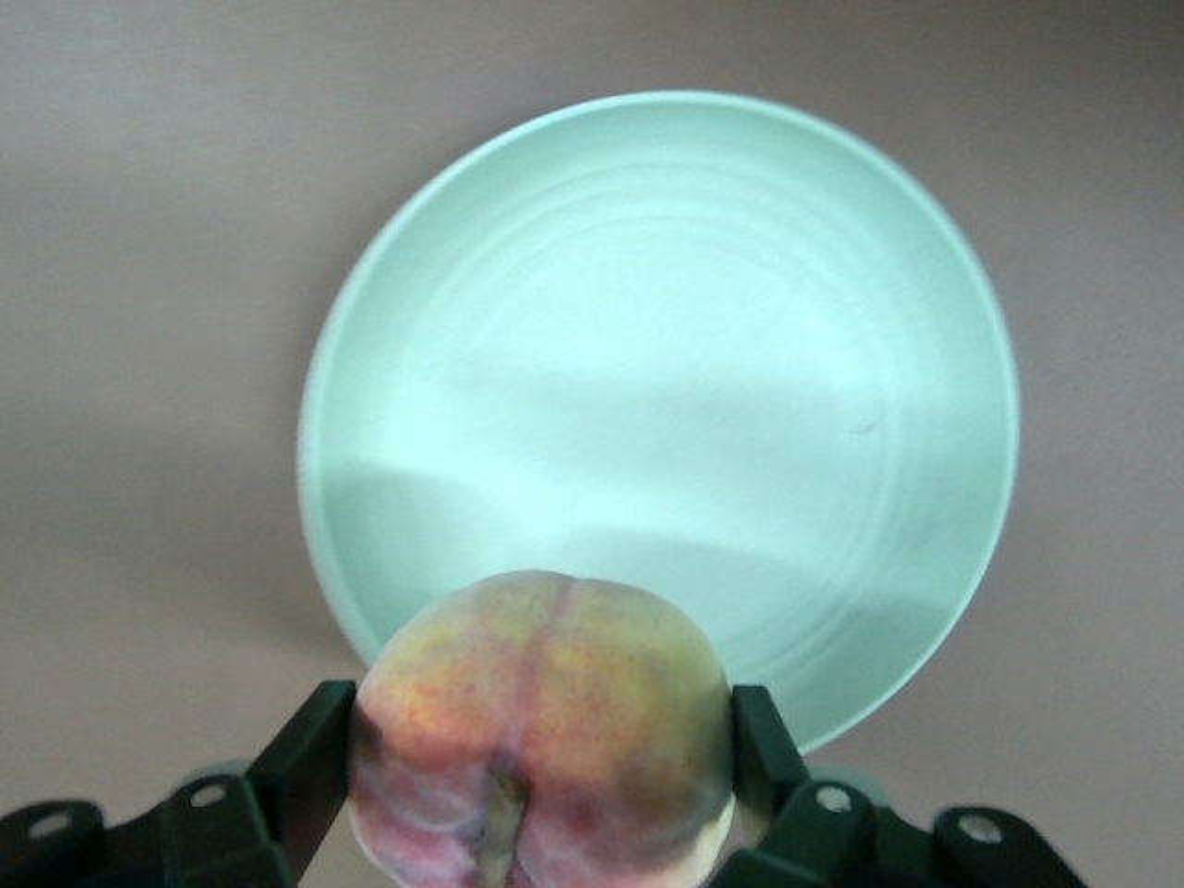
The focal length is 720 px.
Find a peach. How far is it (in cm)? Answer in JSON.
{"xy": [541, 744], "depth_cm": 12.6}
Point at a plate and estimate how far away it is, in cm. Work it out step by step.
Location: (672, 346)
Endpoints: (322, 331), (1015, 471)
Apparent span = sqrt((1015 - 322)**2 + (471 - 331)**2) = 707 px
True span ~ 22.6 cm
Depth = focal length * true span / apparent span = 720 * 22.6 / 707 = 23.0 cm
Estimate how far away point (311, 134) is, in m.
0.214
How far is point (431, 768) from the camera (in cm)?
12.7
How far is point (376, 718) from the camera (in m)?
0.135
